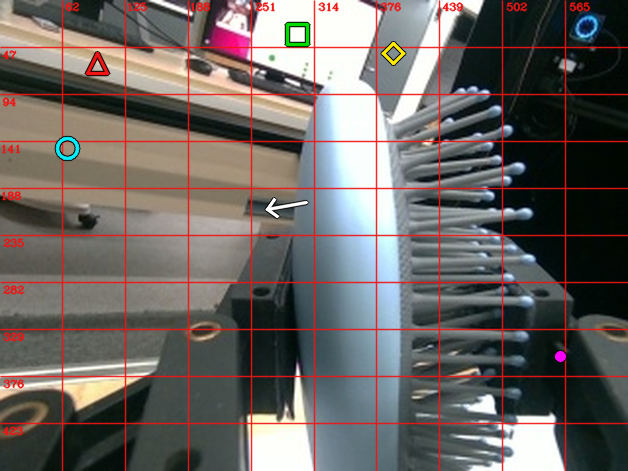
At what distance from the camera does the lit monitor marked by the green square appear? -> around 1.6 meters
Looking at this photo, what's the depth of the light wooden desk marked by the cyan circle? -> around 1.1 meters
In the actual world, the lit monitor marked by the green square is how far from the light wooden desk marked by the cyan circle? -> around 0.9 meters
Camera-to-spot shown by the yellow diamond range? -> around 4.6 meters
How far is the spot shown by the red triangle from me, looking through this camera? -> around 1.0 meters
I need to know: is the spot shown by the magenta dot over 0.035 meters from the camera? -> yes
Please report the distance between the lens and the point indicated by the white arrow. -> around 1.5 meters
